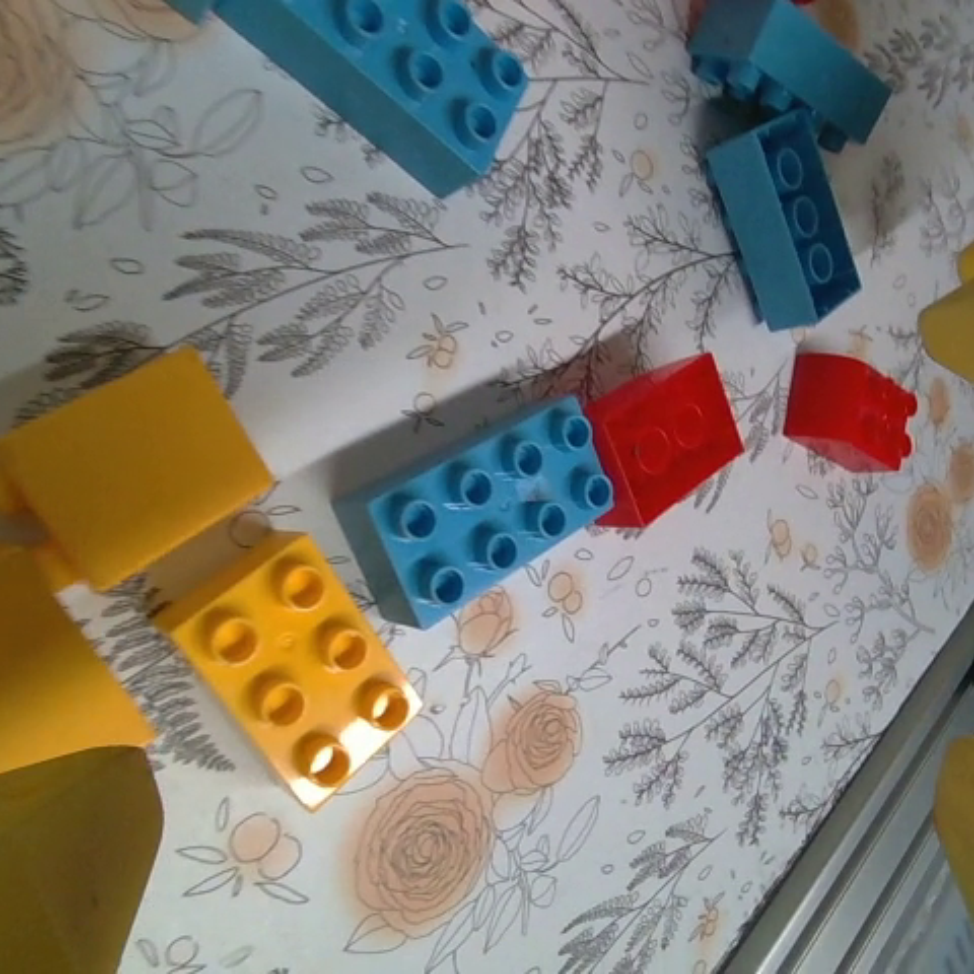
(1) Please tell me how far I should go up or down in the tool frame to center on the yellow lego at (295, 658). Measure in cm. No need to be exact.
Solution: down 3
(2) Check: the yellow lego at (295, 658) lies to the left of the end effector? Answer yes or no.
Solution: yes
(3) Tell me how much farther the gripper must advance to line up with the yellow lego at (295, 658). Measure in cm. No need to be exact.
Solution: 6
